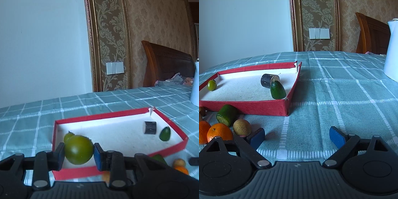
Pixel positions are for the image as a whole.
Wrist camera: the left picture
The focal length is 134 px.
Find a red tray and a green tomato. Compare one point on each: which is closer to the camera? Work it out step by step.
Red tray: pixel (121, 113), depth ≈ 39.0 cm
Green tomato: pixel (79, 149), depth ≈ 13.3 cm
Comparison: 13.3 < 39.0
Closer: green tomato
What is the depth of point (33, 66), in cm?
76.0
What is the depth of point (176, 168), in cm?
17.3
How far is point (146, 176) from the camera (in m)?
0.061
